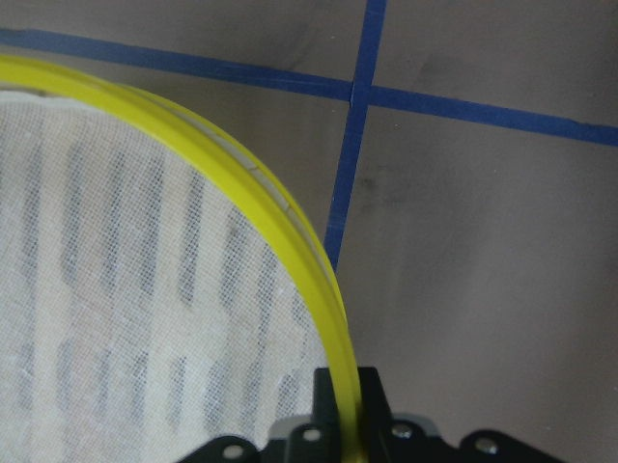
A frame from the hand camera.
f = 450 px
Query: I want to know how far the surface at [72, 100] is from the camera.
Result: Roughly 0.142 metres.
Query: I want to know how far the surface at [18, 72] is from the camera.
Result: Roughly 0.115 metres.
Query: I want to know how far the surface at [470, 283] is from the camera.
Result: Roughly 0.266 metres.
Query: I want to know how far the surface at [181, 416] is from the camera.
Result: Roughly 0.180 metres.
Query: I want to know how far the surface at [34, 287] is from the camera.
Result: Roughly 0.165 metres.
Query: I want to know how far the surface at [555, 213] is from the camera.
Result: Roughly 0.255 metres.
